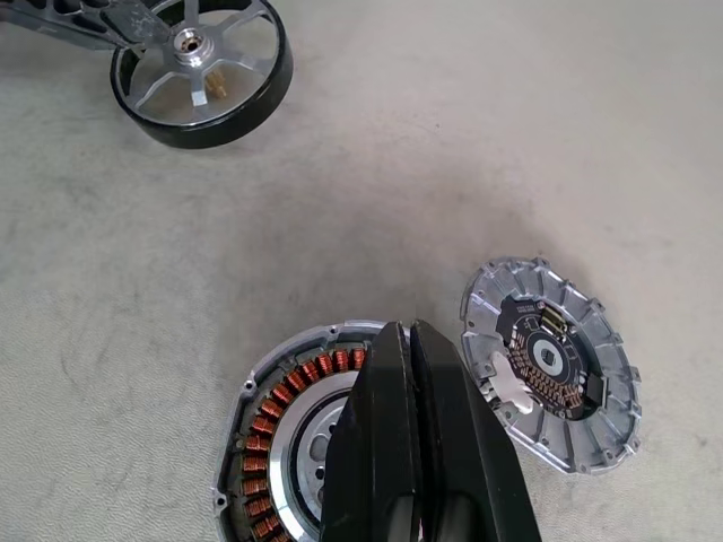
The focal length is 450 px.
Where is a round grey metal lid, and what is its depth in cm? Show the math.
Position in the image: (546, 356)
Endpoints: (491, 261), (610, 468)
Size in the image = sqrt((610 - 491)^2 + (468 - 261)^2) = 239 px
Real size: about 8.8 cm
Depth = focal length * real size / size in the image = 450 * 8.8 / 239 = 16.6 cm
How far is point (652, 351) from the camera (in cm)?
20.4
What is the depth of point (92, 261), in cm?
17.2
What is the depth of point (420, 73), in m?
0.264
